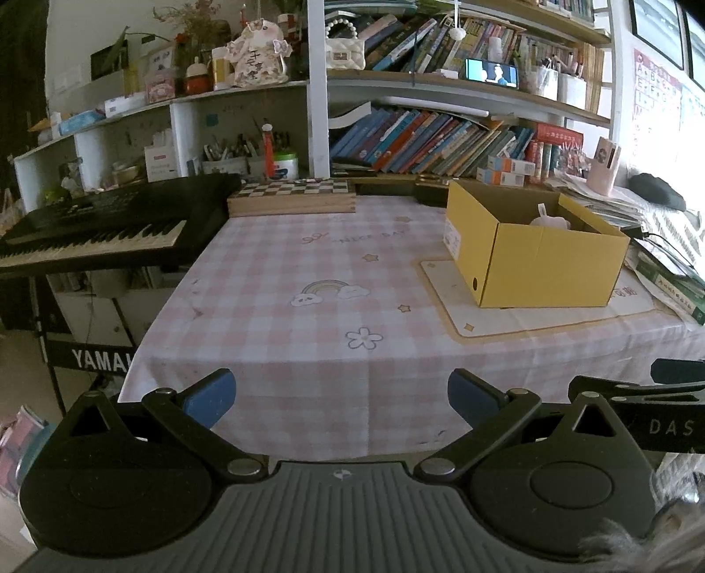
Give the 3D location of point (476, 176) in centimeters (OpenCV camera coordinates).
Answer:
(40.7, -34.7, 88.3)

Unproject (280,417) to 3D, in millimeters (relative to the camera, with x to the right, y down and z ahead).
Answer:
(-72, 150, 372)

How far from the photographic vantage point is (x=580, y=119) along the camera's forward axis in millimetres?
780

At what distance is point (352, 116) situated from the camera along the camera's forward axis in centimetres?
76.4

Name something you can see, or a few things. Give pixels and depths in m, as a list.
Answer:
- chessboard (293, 198): 0.688 m

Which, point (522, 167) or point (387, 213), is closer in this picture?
point (387, 213)

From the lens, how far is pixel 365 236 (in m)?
0.60

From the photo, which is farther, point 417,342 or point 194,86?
point 194,86

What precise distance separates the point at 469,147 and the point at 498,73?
0.25 metres

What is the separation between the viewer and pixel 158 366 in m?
0.33

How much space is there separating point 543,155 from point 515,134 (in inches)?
4.97

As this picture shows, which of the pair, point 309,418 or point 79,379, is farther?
point 79,379

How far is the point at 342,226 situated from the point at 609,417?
60.9 centimetres

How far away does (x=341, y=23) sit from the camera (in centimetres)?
62.2

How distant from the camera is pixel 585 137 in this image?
93.9 cm

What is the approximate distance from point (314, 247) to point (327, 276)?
3.95 inches

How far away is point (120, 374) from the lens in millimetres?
882

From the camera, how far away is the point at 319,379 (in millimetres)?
342
